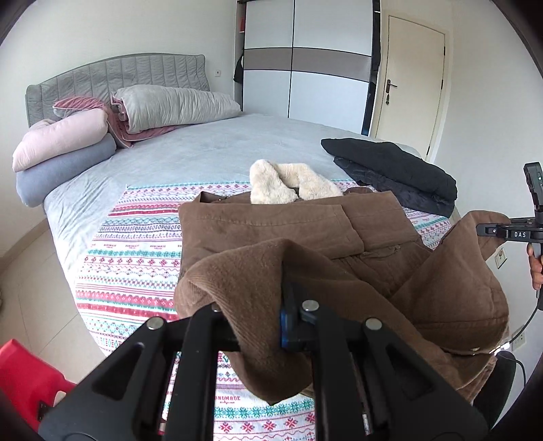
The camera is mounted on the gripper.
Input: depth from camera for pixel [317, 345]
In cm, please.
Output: 6.1 centimetres
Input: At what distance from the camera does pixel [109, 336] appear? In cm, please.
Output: 23.6 centimetres
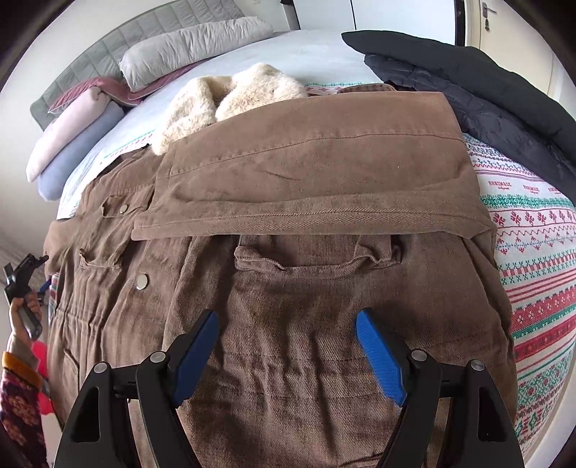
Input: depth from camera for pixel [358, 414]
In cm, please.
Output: 9.0 centimetres
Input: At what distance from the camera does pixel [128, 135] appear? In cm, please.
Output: 50.4 centimetres
